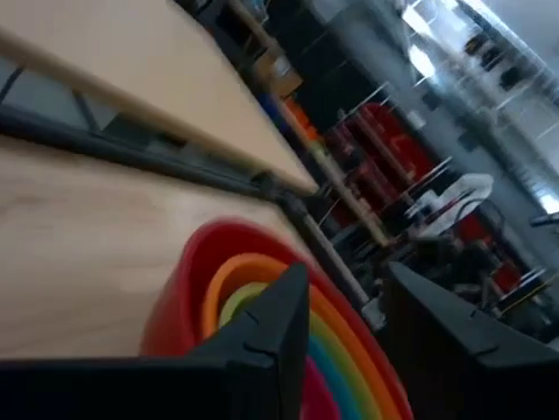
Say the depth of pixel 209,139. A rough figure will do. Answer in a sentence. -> Pixel 209,139 sits 63 centimetres from the camera.
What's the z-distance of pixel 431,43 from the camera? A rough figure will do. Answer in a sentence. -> The picture puts pixel 431,43 at a depth of 429 centimetres.
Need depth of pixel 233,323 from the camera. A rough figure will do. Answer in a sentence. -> Pixel 233,323 appears at a camera distance of 7 centimetres.
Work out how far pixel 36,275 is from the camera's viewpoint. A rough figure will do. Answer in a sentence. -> Pixel 36,275 has a depth from the camera of 26 centimetres.
